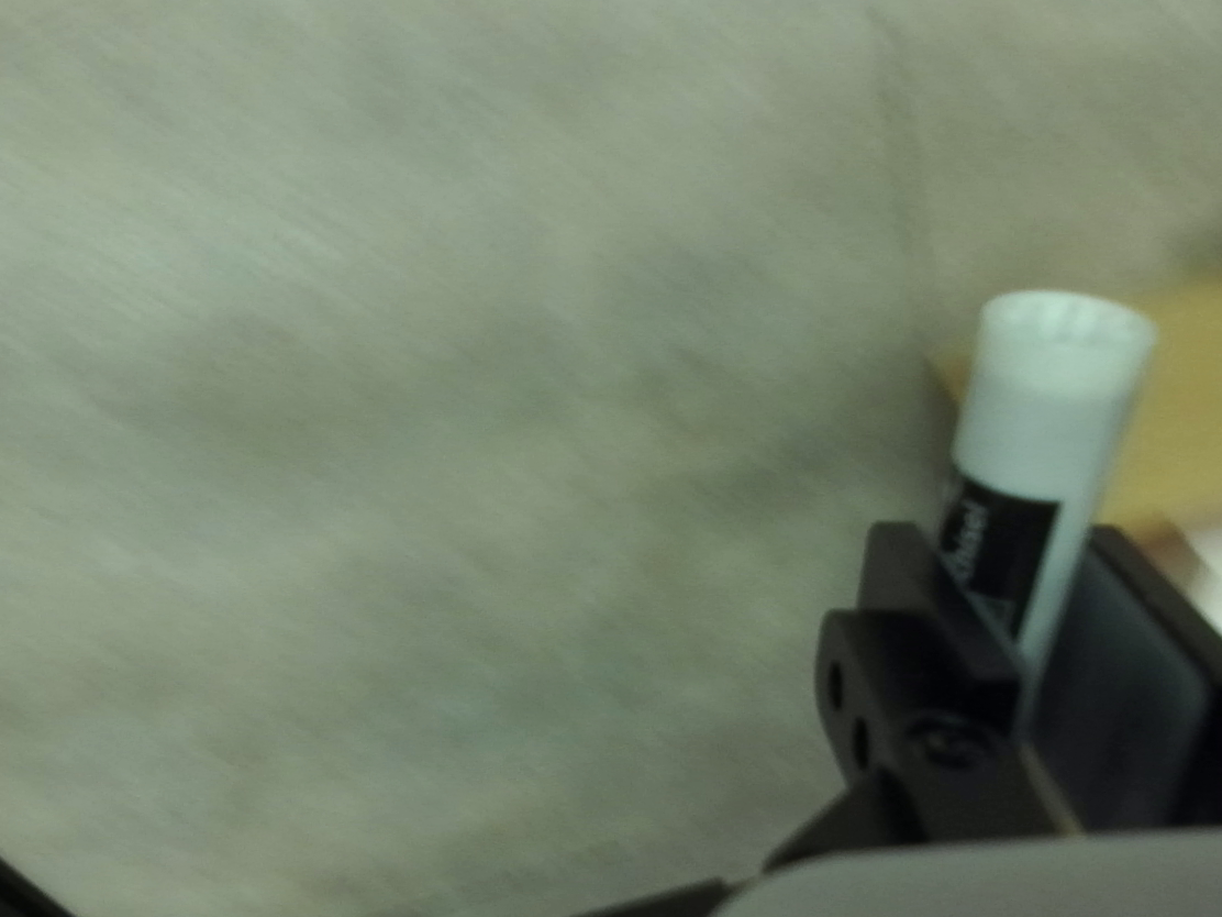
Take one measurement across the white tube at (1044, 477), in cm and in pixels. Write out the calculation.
Actual span: about 1.8 cm
Opposite edges: (953, 447), (1101, 497)
Apparent span = sqrt((1101 - 953)^2 + (497 - 447)^2) = 156 px
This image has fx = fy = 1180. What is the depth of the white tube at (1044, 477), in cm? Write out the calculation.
Distance = focal length * actual span / apparent span = 1180 * 1.8 / 156 = 13.6 cm
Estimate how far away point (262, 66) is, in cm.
21.6
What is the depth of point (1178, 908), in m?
0.076
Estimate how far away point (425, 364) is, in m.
0.263
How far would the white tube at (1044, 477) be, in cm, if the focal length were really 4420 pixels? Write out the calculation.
Distance = focal length * actual span / apparent span = 4420 * 1.8 / 156 = 51.0 cm
